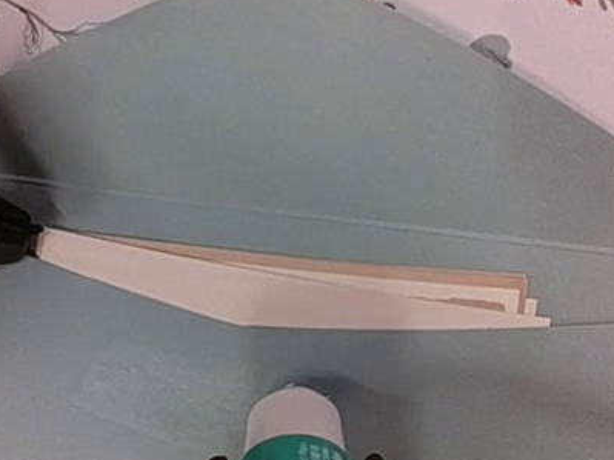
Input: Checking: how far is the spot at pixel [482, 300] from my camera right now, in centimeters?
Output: That's 11.8 cm.
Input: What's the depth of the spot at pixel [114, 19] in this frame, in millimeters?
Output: The spot at pixel [114, 19] sits about 136 mm away.
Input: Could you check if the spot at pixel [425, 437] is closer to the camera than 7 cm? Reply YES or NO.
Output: NO
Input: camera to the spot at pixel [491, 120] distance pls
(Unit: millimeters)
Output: Estimated at 121 mm.
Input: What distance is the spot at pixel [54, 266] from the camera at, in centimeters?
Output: The depth is 13.1 cm.
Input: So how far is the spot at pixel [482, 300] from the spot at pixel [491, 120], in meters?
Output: It comes to 0.043 m.
